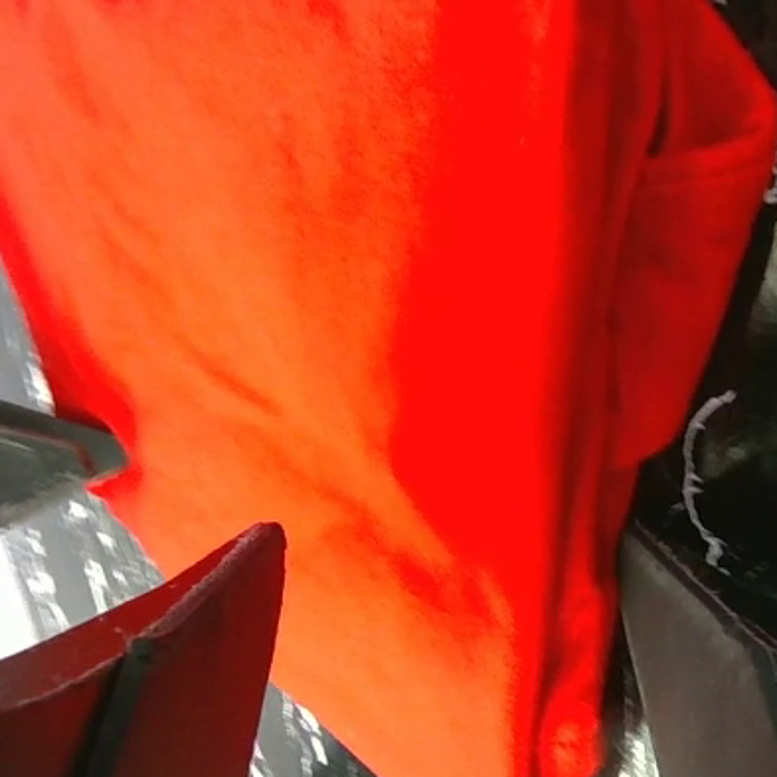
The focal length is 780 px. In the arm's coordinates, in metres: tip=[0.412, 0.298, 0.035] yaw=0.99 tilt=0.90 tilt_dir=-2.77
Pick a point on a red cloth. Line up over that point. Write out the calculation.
Red cloth: pixel (343, 232)
Where the gripper would land: (460, 538)
Gap right in the picture: about -0.028 m
Gap up in the picture: about 0.056 m
Picture right, in the arm's axes = (cos(yaw), sin(yaw)) = (cos(0.99), sin(0.99)) = (0.549, 0.836)
Picture up, in the arm's axes = (-sin(yaw), cos(yaw)) = (-0.836, 0.549)
Move = gap right * picture right + gap up * picture up = -0.028 * (0.549, 0.836) + 0.056 * (-0.836, 0.549) = (-0.062, 0.007) m
Goal = tip + move = (0.412, 0.298) + (-0.062, 0.007) = (0.350, 0.305) m
Distance to move = sqrt((-0.062)^2 + 0.007^2) = 0.062 m
Lined up to begin with (within 0.02 m)? 0.062 >= 0.02, so no
